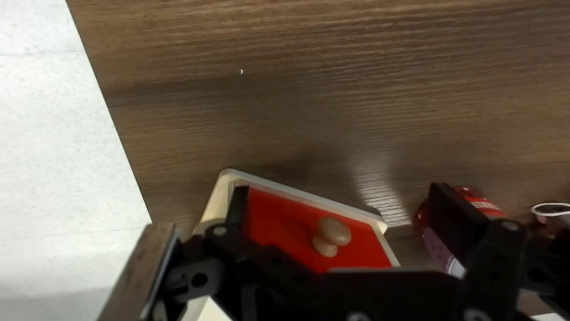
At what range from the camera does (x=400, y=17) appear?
8.02 inches

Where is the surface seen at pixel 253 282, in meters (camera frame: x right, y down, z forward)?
(-0.009, 0.033, 0.090)

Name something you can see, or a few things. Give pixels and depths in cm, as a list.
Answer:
- round wooden knob (334,231): 20.8 cm
- drawer (285,223): 22.6 cm

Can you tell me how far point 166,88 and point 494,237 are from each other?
197 millimetres

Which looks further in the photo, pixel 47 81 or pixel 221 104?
pixel 47 81

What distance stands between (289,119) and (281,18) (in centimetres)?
6.6

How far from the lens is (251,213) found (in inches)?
8.67

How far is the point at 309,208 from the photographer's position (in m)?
0.254

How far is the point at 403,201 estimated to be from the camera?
0.276 metres

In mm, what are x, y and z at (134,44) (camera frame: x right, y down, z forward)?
(-93, -72, 201)

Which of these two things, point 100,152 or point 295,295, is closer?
point 295,295

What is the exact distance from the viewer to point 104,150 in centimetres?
103.9

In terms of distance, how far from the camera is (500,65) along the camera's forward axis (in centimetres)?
22.3

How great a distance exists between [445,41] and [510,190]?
14.9 centimetres

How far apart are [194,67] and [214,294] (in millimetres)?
148

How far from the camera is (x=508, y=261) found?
3.55 inches

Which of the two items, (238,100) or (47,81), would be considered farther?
(47,81)

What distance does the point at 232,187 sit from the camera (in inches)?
9.44
